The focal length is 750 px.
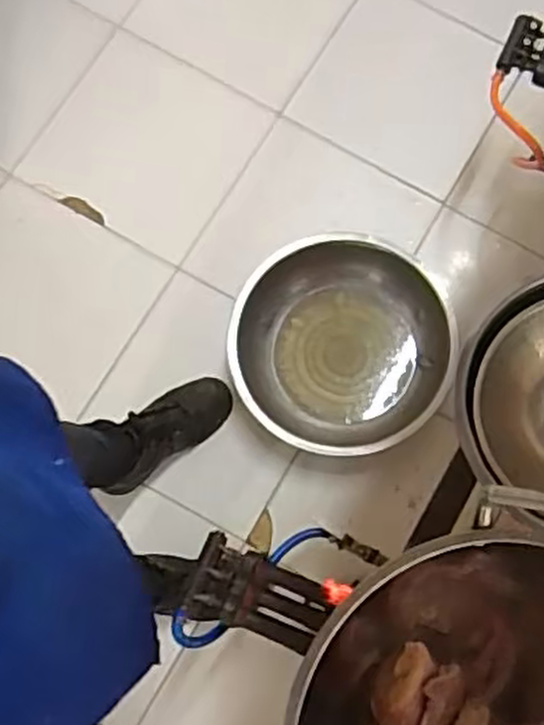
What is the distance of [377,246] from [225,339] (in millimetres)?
344

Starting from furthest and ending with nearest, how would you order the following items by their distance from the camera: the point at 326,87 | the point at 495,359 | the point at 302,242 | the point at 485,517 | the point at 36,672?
1. the point at 326,87
2. the point at 302,242
3. the point at 495,359
4. the point at 485,517
5. the point at 36,672

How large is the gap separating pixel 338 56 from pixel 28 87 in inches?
26.04

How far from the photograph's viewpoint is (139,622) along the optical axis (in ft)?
2.520

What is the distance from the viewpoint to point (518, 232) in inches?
55.77

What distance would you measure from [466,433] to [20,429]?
1.929ft

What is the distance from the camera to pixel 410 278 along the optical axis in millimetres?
1370

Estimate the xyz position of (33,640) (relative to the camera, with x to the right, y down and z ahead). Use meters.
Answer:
(-0.166, 0.200, 0.568)

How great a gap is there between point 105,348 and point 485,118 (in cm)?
87.0

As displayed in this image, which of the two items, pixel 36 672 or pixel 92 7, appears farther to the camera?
pixel 92 7

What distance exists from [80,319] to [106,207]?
229 mm

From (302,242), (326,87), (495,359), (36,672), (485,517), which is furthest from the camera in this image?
(326,87)

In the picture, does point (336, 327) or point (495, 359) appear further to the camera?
point (336, 327)

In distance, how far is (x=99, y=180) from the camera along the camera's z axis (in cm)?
156.0

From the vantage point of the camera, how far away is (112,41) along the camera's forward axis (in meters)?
1.609

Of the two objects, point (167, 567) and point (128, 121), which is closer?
point (167, 567)

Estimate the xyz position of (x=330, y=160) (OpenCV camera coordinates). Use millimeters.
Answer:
(126, -410, 1527)

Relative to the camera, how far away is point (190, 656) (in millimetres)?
1327

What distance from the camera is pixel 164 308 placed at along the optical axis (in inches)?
59.52

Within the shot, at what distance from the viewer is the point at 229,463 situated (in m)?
1.381

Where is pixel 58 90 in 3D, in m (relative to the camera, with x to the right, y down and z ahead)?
(-0.433, -0.570, 1.688)

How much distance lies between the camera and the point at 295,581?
3.423 feet

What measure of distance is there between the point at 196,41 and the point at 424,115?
494 mm
